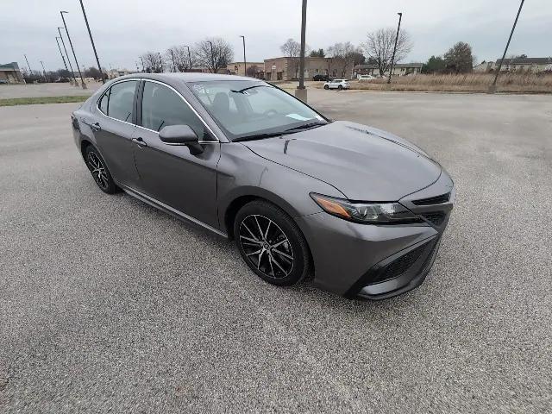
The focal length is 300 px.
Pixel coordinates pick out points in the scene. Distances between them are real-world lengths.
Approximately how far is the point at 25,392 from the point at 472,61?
84355 millimetres

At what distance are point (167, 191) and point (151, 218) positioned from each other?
0.83m

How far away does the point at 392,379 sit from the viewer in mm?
1757

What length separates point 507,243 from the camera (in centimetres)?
305

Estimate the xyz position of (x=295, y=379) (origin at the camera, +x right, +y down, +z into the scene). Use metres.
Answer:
(0.11, 1.00, 1.76)

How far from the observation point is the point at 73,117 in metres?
4.33

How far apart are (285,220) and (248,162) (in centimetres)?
52

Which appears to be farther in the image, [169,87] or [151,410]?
[169,87]

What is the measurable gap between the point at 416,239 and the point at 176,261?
204 cm

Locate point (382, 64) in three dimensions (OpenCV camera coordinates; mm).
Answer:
(25133, -33681, 71938)

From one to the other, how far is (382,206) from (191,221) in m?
1.77

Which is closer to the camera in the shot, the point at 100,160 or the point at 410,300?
the point at 410,300

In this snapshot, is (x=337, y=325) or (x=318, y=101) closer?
(x=337, y=325)

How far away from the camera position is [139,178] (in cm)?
331

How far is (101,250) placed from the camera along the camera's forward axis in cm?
301

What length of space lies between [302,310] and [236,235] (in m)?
0.80

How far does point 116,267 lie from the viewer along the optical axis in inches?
108

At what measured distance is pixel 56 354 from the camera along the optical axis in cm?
192

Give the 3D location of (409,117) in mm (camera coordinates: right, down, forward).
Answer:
(5177, -3468, 11844)

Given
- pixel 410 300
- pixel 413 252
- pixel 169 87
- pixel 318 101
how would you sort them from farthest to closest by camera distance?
1. pixel 318 101
2. pixel 169 87
3. pixel 410 300
4. pixel 413 252

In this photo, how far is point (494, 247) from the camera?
2984 mm

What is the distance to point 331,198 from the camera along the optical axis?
191 cm

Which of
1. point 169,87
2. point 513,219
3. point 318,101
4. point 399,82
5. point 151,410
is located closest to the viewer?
point 151,410
